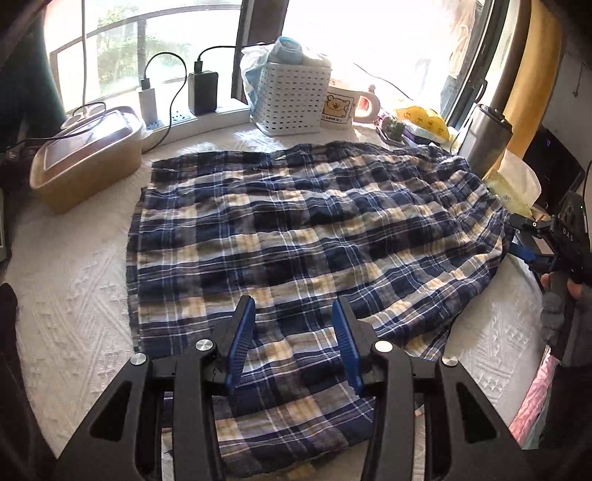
Prompt: Of the two, the spot at pixel 440,279 and the spot at pixel 137,344, which is closest to the camera?
Response: The spot at pixel 137,344 sits closer.

Prompt: Of the two, the spot at pixel 169,354 and the spot at pixel 255,147, which is closest to the camera?
Response: The spot at pixel 169,354 sits closer.

Prompt: Of the two, the spot at pixel 370,97 and the spot at pixel 286,96, which is closest to the camera?
Response: The spot at pixel 286,96 sits closer.

Prompt: what's the real distance the spot at pixel 370,97 to the spot at pixel 440,279
Response: Approximately 360 millimeters.

Prompt: How far is the spot at pixel 294,423 from me, looking through this camera?
Response: Close to 100 millimeters.

Prompt: Checking: how far is the spot at pixel 137,344 from the spot at pixel 255,147?
Response: The distance is about 264 millimeters.

